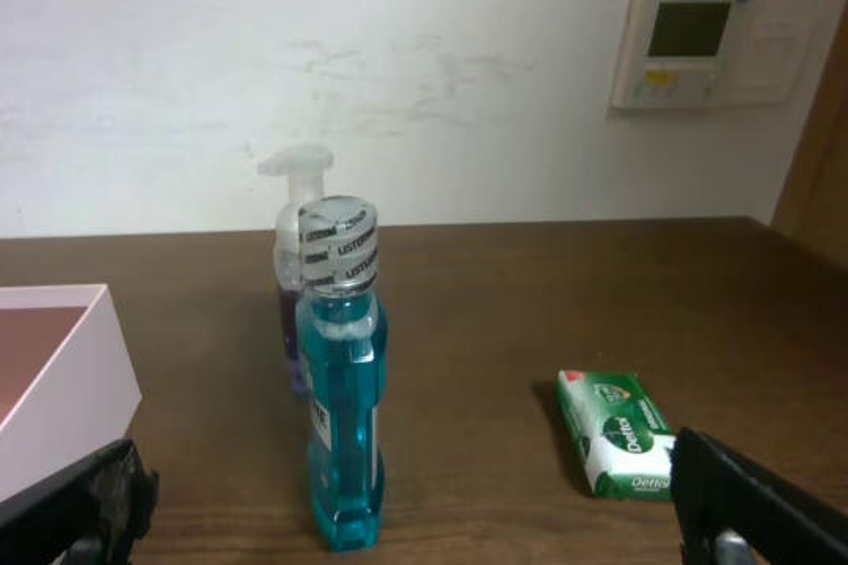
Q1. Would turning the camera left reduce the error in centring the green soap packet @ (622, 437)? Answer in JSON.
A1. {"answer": "no"}

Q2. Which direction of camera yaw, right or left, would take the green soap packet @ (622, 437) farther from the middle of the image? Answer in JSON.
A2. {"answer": "left"}

